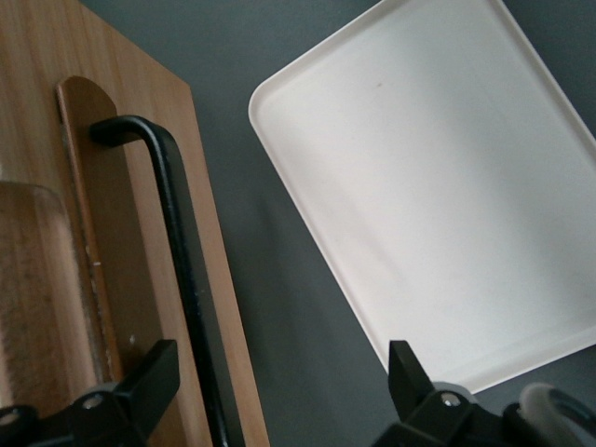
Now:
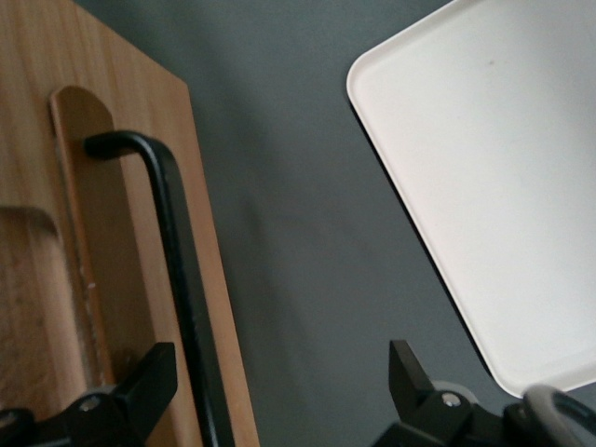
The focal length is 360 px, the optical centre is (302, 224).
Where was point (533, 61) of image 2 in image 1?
[416, 82]
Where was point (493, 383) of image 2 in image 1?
hidden
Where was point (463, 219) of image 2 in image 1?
[361, 235]
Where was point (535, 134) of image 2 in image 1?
[422, 151]
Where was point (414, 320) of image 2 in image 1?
[322, 335]
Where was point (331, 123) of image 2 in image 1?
[237, 148]
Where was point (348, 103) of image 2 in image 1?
[252, 129]
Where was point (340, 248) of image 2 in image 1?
[251, 266]
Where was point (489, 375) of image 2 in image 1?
hidden
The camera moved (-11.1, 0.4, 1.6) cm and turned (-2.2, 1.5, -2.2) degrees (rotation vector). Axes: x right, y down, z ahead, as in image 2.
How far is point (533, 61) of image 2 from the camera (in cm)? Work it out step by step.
Same point in image 1: (416, 82)
Lens distortion: small
Corrected for the turn = (416, 82) rotated by (2.2, -1.5, 2.2) degrees = (413, 71)
Parallax in x = 413 - 533 = -120 px
Pixels from centre = 413 - 302 = 111 px
Depth = (focal length * move right - pixels from centre * move ahead) / parallax = (360 * (-11.1) - 111 * 1.6) / (-120) = (-3996 - 177.6) / (-120) = -4173.6 / (-120) = 34.8 cm
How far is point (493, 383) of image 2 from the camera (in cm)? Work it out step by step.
Same point in image 1: hidden, so can't triangulate
Estimated depth ~ 36.3 cm
